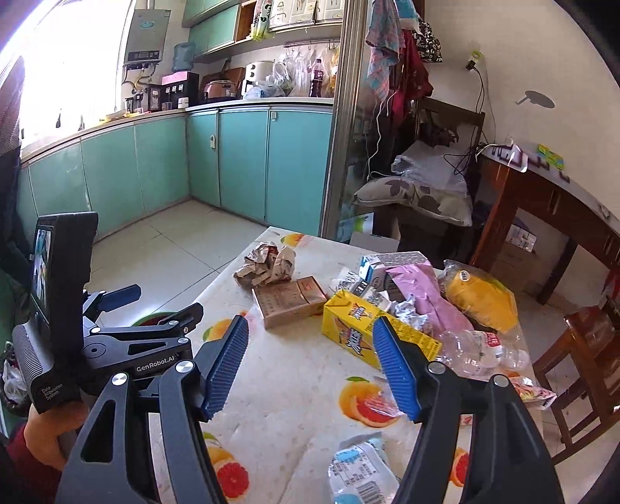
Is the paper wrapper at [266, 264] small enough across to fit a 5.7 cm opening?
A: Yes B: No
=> B
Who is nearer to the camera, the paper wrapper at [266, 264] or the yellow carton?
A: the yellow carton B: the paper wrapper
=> A
